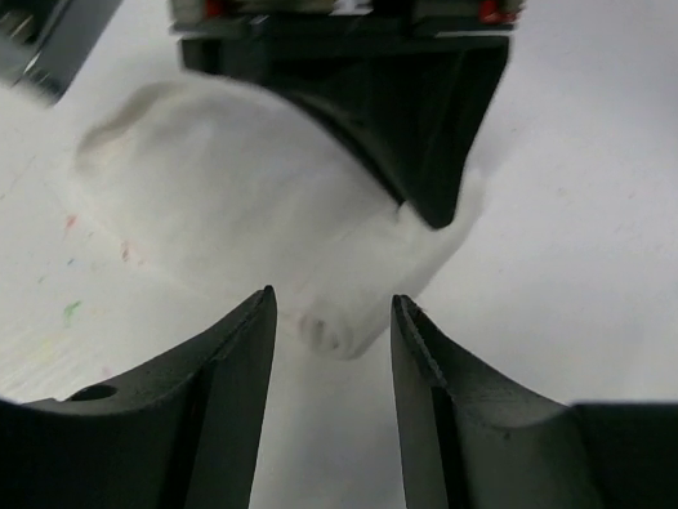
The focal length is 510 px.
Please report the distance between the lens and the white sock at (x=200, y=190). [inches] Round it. Maybe 9 inches.
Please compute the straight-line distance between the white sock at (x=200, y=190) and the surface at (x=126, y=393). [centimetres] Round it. I'd say 17 centimetres.
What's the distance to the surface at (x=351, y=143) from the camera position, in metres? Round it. I'd say 0.19 metres.
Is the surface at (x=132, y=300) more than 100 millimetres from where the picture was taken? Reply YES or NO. YES
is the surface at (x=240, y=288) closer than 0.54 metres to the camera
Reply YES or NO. YES
